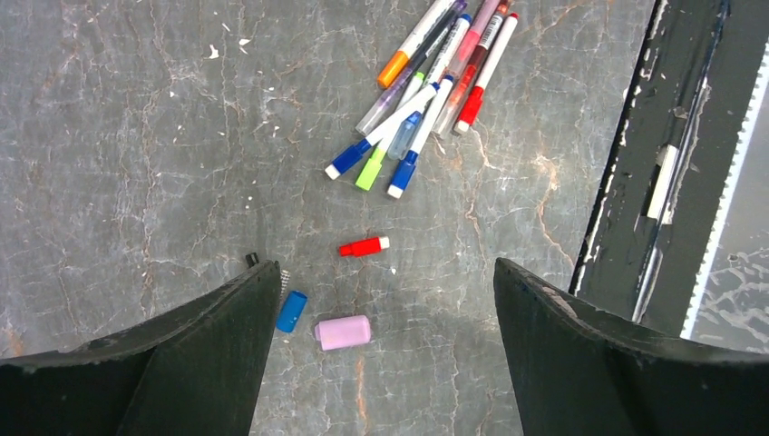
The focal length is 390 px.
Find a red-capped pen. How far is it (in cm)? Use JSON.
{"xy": [468, 113], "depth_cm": 32.3}
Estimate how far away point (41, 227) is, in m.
0.298
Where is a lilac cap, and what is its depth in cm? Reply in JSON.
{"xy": [345, 331], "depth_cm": 31.3}
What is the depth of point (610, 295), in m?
0.359
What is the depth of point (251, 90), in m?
0.313
